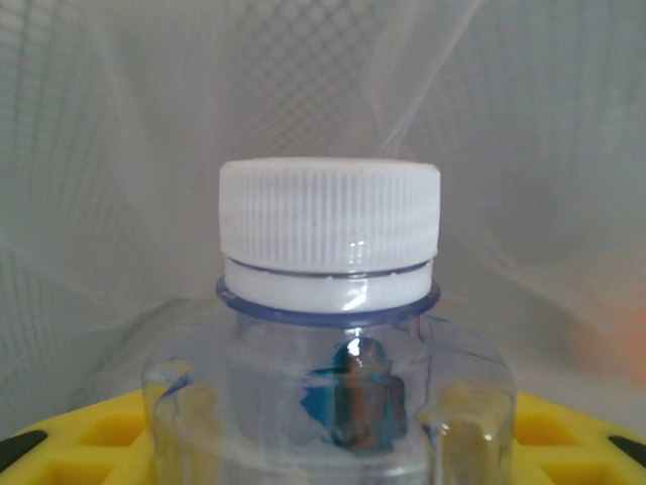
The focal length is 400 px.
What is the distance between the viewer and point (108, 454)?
2.31 inches

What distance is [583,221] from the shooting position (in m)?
0.177

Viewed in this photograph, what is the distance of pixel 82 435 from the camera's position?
0.064 metres

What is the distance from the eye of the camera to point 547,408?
72 mm

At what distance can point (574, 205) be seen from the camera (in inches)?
6.86

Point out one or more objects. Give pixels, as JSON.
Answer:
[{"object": "white-capped clear bottle", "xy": [331, 303]}, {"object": "translucent bag", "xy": [150, 102]}]

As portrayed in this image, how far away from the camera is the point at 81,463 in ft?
0.190

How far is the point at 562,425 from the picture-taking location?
0.067 meters

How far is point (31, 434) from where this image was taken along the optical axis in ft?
0.207
